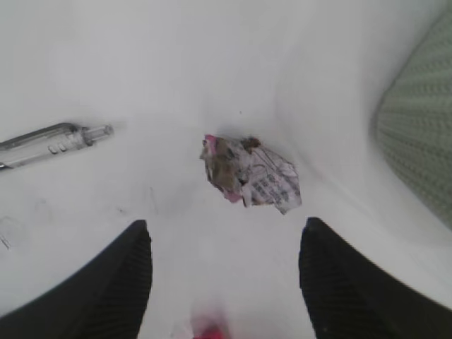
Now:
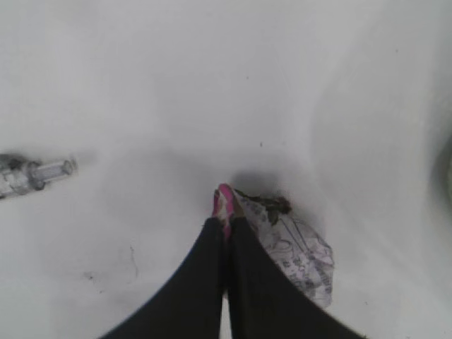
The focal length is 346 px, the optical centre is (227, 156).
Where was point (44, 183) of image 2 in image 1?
[92, 141]
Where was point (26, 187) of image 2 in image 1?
[81, 144]
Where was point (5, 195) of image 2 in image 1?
[67, 149]
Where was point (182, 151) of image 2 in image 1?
[183, 117]
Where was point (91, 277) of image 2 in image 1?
[121, 210]
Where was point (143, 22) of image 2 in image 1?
[154, 31]
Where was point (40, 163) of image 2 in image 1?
[89, 128]
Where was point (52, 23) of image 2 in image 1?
[95, 35]
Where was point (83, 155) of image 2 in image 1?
[117, 122]
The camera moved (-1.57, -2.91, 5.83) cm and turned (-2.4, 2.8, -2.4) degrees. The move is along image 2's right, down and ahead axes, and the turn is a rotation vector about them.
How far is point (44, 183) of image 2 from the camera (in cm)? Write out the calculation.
Match in image 1: (92, 141)
Lens distortion: small
Corrected for the turn = (92, 141) rotated by (2.4, -2.8, 2.4) degrees = (73, 120)
Parallax in y = 120 − 183 = -63 px
Pixels from centre = 120 − 156 = -36 px
Depth = (focal length × move down − pixels from centre × move ahead) / parallax = (346 × (-2.91) − (-36) × 5.83) / (-63) = (-1006.86 − (-209.88)) / (-63) = -796.98 / (-63) = 12.7 cm
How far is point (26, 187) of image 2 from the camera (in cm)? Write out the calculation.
Match in image 1: (81, 144)
Lens distortion: small
Corrected for the turn = (81, 144) rotated by (2.4, -2.8, 2.4) degrees = (61, 122)
Parallax in y = 122 − 187 = -65 px
Pixels from centre = 122 − 156 = -34 px
Depth = (focal length × move down − pixels from centre × move ahead) / parallax = (346 × (-2.91) − (-34) × 5.83) / (-65) = (-1006.86 − (-198.22)) / (-65) = -808.64 / (-65) = 12.4 cm
